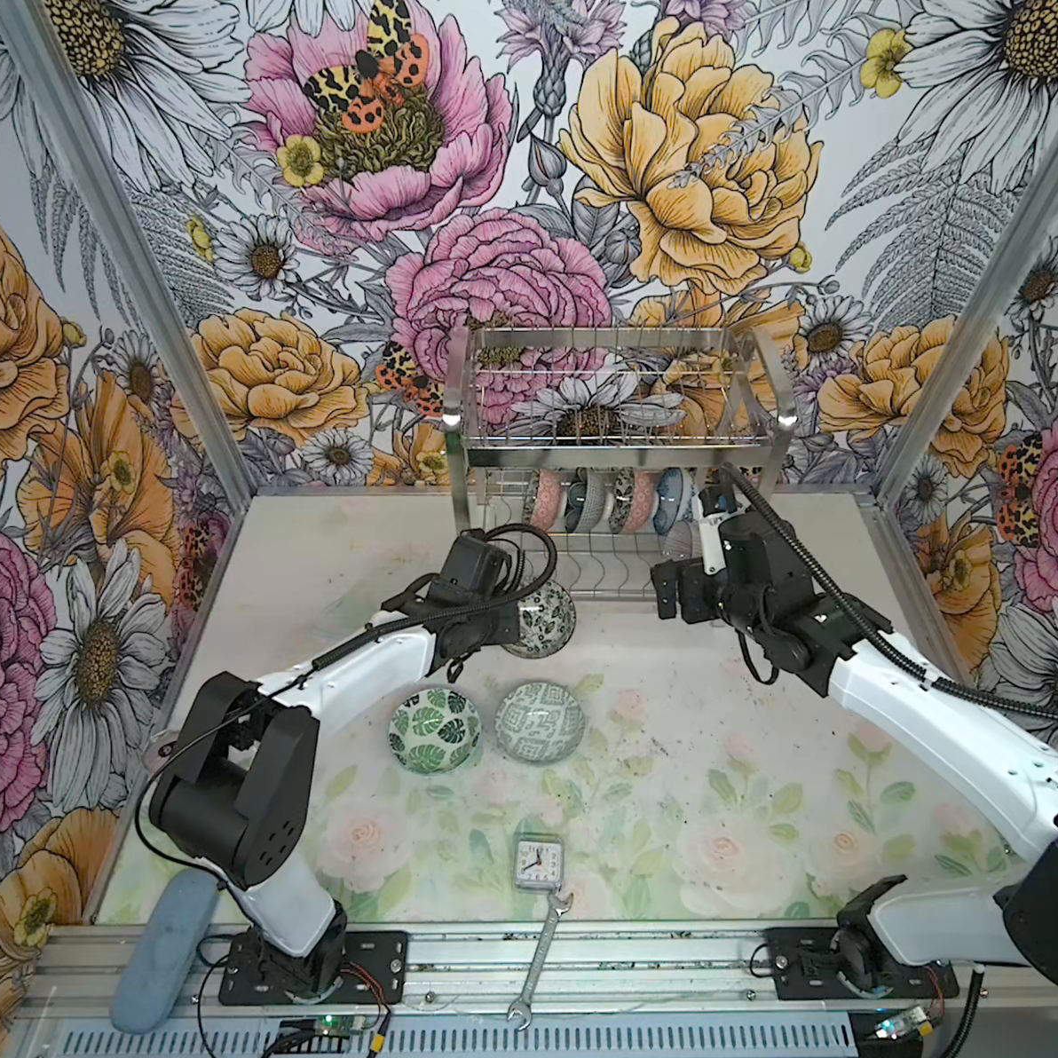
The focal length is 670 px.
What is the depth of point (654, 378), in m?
1.096
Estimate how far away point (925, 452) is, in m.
1.176
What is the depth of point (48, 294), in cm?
76.1
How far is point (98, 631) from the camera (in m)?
0.855
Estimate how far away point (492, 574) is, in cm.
74.2
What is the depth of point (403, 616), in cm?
64.7
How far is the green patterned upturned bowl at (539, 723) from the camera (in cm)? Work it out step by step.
Edge pixels: (539, 679), (539, 767)
True span: about 11.5 cm
Span in pixels = 767 - 679 = 88 px
Depth = focal length * true span / span in pixels = 670 * 11.5 / 88 = 87.6 cm
